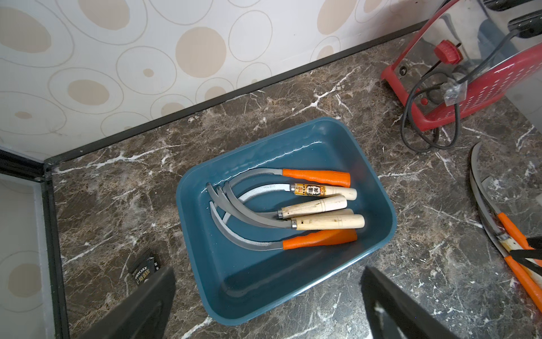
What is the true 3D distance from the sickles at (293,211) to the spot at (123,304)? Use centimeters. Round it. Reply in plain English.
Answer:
32 cm
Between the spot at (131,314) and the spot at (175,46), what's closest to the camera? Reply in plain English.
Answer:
The spot at (131,314) is nearer.
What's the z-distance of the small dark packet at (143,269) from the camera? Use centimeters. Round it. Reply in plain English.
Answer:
34 cm or so.
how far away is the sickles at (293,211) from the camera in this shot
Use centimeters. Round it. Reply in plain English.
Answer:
37 cm, roughly.
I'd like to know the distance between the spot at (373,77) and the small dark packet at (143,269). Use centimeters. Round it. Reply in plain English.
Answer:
Roughly 67 cm.
